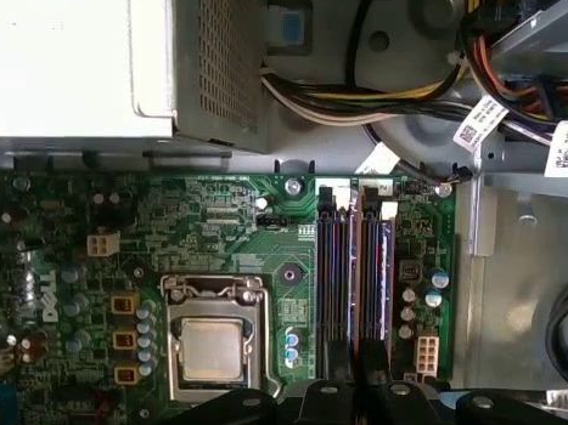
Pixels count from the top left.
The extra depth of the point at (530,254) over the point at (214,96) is twelve centimetres.
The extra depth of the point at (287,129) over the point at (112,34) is fifteen centimetres.
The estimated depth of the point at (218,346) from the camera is twenty-four centimetres.
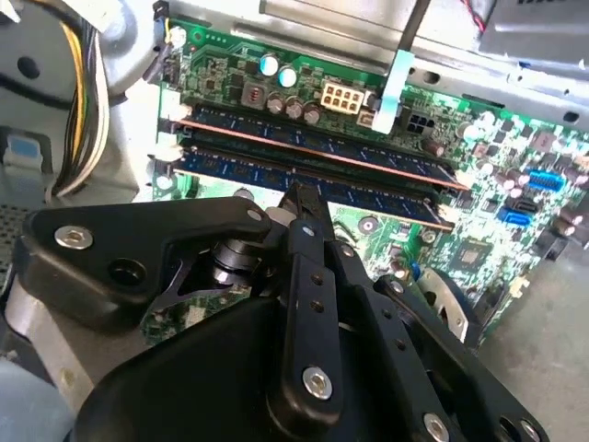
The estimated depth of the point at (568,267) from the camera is twenty-two centimetres.
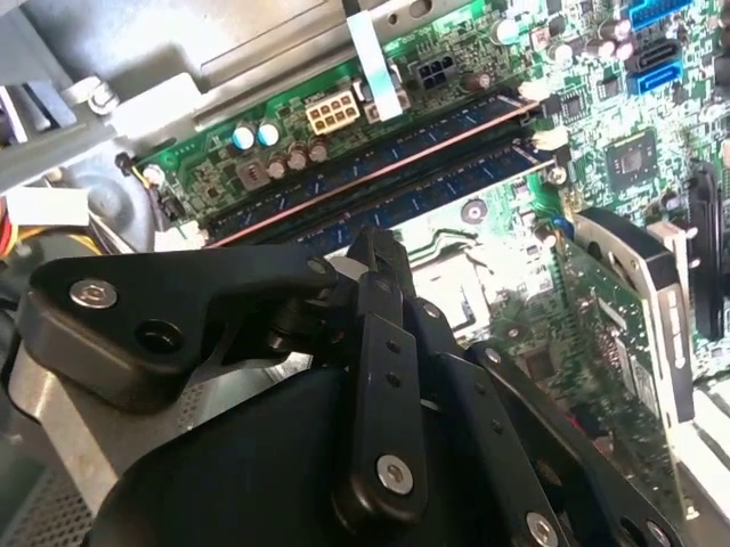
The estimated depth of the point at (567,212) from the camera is twenty-one centimetres.
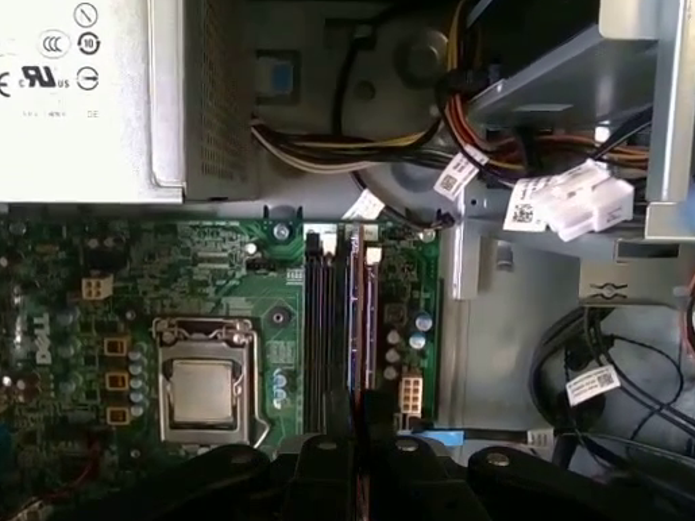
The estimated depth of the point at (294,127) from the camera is twenty-seven centimetres.
